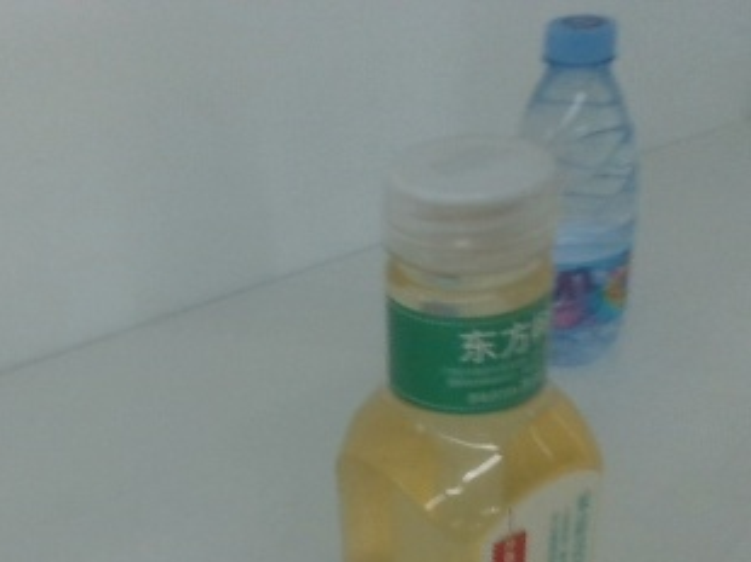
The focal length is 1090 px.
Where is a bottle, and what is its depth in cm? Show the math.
Pixel: (471, 463)
Edge pixels: (340, 483), (597, 483)
Apparent size = 597 - 340 = 257 px
Actual size ≈ 6.5 cm
Depth = focal length × actual size / apparent size = 1090 × 6.5 / 257 = 27.6 cm
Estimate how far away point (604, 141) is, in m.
0.50
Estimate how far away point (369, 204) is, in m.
0.69
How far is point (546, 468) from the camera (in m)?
0.26
